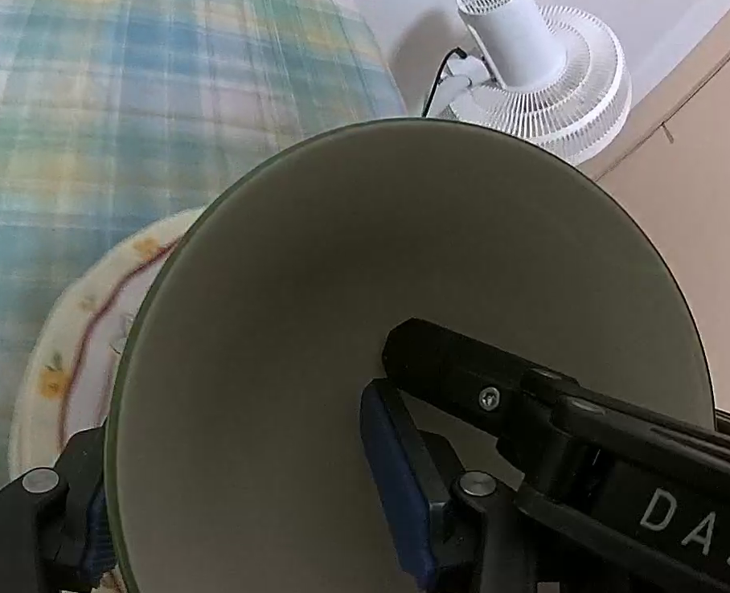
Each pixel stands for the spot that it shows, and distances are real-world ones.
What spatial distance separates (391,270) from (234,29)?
0.305 metres

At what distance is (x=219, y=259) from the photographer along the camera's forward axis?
7.7 cm

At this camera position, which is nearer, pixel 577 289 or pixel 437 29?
pixel 577 289

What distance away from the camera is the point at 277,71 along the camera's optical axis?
0.328m

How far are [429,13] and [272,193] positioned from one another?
0.758m

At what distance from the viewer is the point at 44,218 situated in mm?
198

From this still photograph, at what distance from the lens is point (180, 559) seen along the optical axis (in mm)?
66

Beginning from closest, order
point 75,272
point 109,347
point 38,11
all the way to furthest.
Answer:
point 109,347 < point 75,272 < point 38,11

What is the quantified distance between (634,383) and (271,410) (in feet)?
0.291

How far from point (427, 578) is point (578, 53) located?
0.698 m

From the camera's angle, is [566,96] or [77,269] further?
[566,96]

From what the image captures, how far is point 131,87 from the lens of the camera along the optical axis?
257 mm

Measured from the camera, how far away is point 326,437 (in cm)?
11.0

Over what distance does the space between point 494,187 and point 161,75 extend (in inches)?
10.01

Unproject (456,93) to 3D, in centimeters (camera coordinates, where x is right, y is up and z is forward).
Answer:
(13.9, 28.0, 65.0)

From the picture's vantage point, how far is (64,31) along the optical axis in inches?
9.71

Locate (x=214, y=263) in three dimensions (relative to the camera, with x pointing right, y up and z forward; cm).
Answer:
(-2.4, 0.5, 7.7)

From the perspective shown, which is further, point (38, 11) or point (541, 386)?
point (38, 11)

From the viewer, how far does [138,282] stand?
0.537 feet

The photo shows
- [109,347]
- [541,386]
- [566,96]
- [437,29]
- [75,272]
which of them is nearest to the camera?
[541,386]

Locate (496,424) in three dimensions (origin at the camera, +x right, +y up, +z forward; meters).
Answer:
(0.028, -0.026, 0.097)

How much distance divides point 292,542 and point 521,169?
9.5cm

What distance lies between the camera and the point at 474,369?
0.340 feet
